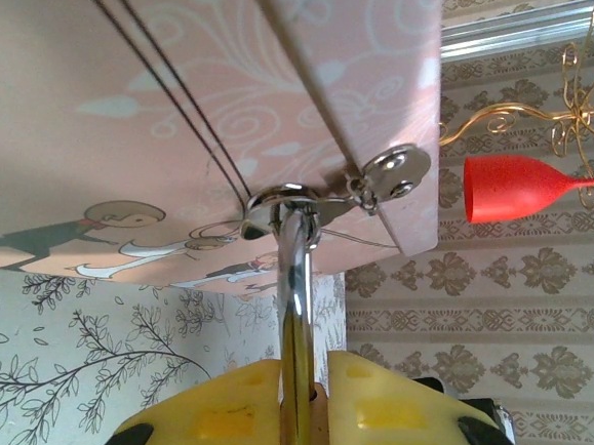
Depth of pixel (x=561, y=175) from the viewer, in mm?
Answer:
456 mm
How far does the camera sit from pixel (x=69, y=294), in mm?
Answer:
145 mm
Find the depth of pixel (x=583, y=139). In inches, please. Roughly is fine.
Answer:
24 in
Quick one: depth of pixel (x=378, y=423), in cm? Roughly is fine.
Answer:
7 cm
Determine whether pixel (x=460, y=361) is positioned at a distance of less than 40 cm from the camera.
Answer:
no
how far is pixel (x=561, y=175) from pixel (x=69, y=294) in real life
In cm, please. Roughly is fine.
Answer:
50 cm
